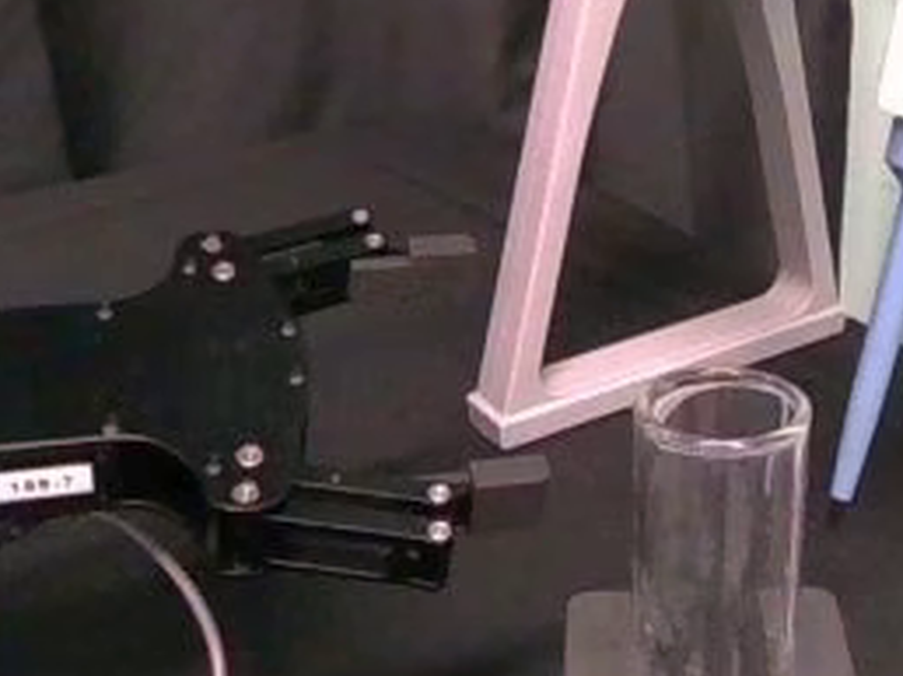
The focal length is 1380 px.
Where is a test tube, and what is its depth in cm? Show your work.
Position in the image: (719, 481)
Endpoints: (633, 639), (791, 642)
Apparent span = sqrt((791 - 633)**2 + (642 - 639)**2) = 158 px
Real span ~ 1.6 cm
Distance from the camera = focal length * real span / apparent span = 1380 * 1.6 / 158 = 14.0 cm
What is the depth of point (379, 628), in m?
0.409
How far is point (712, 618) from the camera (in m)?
0.141
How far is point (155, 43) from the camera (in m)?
0.735
